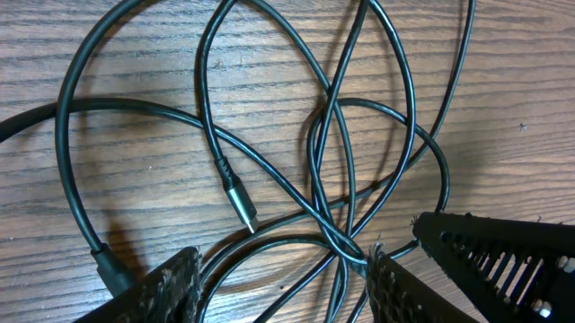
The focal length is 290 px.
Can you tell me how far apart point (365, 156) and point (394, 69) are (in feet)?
0.194

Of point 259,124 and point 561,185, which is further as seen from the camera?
point 561,185

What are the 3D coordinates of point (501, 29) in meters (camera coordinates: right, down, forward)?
(0.162, -0.101, 0.219)

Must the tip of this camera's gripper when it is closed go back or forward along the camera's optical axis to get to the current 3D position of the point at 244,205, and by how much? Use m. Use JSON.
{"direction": "forward", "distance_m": 0.055}

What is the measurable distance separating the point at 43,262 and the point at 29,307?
2.2 cm

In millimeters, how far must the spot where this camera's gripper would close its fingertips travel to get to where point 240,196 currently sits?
60

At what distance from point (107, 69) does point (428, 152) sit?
204 millimetres

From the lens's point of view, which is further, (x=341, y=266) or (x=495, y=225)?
(x=341, y=266)

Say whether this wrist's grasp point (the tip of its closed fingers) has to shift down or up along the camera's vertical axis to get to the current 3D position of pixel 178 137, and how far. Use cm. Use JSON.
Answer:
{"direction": "up", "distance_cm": 4.6}

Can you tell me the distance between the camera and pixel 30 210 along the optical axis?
0.412 feet

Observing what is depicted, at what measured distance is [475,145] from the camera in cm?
23.2

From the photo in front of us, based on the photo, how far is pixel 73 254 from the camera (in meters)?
0.135

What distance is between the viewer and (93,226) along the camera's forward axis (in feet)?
0.447

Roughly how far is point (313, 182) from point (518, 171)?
0.715 ft

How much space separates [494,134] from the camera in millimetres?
239

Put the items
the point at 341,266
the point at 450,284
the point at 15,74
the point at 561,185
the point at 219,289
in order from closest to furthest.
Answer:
the point at 15,74 < the point at 219,289 < the point at 341,266 < the point at 450,284 < the point at 561,185

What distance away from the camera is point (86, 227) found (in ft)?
0.412

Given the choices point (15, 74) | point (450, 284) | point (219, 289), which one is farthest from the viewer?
point (450, 284)

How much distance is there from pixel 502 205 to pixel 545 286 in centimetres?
16.4

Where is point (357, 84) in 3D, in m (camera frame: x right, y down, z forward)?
(0.042, -0.047, 0.178)

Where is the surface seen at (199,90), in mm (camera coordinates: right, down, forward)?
(-43, -35, 141)

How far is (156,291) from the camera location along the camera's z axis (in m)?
0.066

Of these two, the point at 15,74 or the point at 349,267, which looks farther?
the point at 349,267

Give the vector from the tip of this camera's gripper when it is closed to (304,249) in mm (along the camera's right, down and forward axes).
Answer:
(11, 22, 90)

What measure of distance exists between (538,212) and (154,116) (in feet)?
1.167

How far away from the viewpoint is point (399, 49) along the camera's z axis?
0.568 feet

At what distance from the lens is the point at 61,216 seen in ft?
0.428
